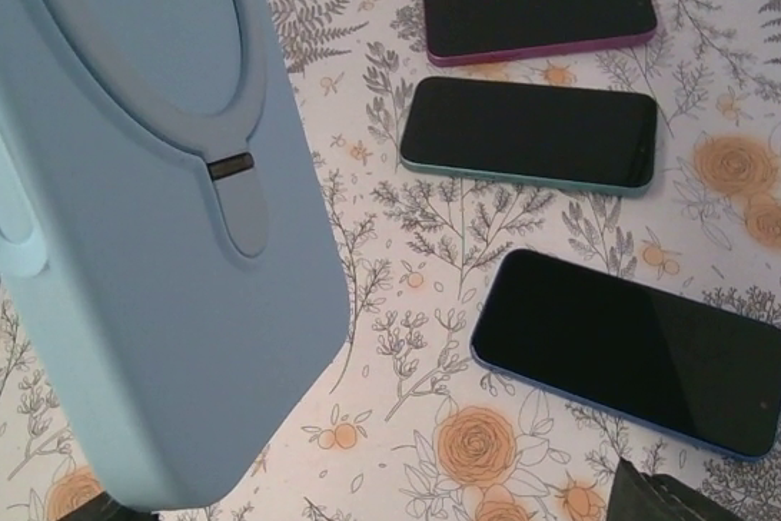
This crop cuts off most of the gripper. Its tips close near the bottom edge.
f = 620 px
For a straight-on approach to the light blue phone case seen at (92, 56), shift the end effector 39mm left and 66mm up.
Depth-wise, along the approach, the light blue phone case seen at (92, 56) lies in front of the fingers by 9mm.
